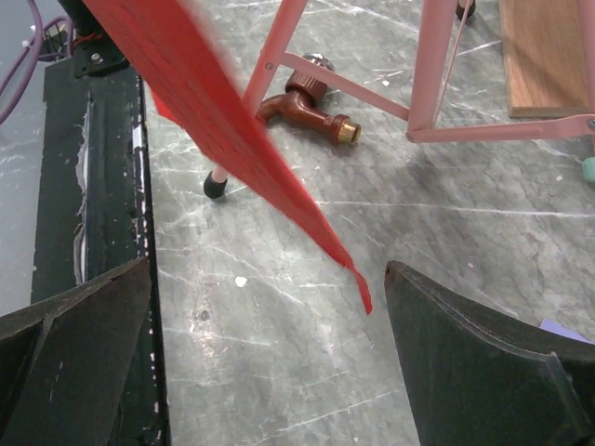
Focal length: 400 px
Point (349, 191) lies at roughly 36 centimeters from the camera.
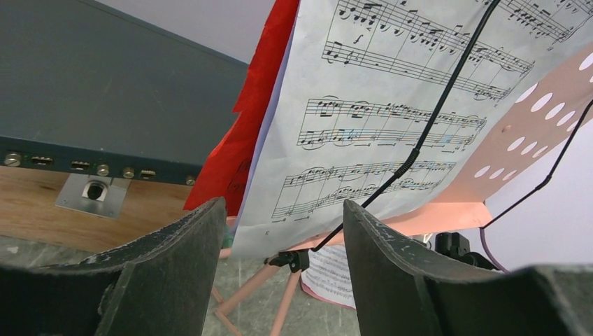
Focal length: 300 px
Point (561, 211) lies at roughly 64 centimeters from the camera.
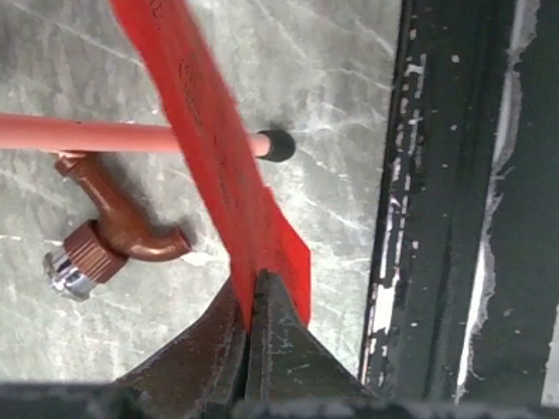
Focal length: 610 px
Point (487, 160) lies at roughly 38 centimeters from the camera.
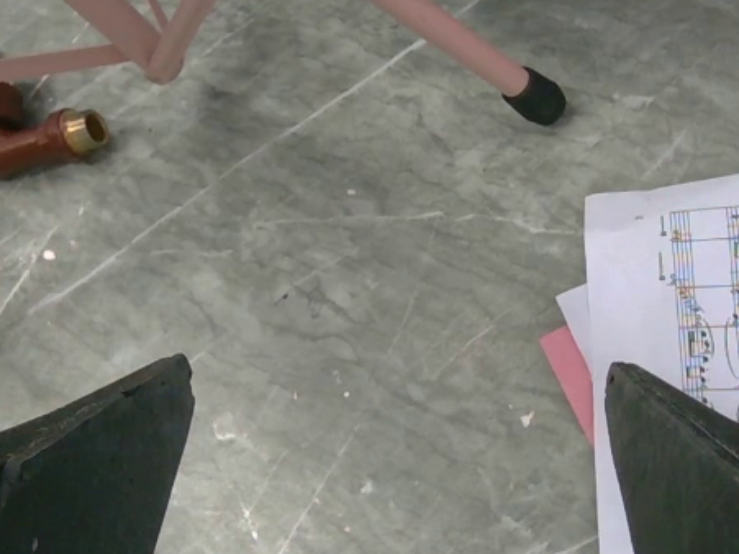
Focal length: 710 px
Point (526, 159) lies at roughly 32 centimeters from the camera.
